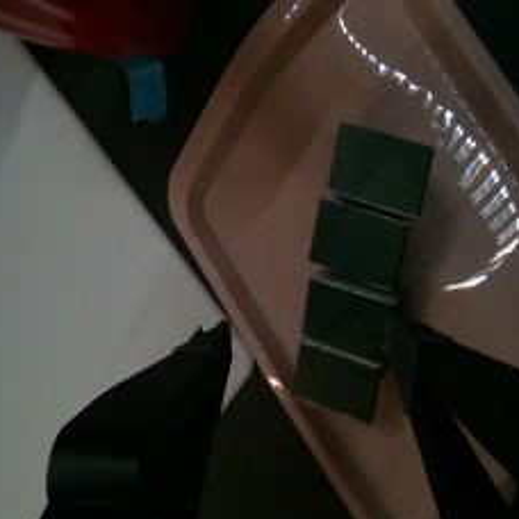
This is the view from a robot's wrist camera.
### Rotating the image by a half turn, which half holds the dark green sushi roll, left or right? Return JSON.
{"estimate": "left"}

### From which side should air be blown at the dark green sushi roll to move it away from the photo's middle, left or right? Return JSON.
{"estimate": "left"}

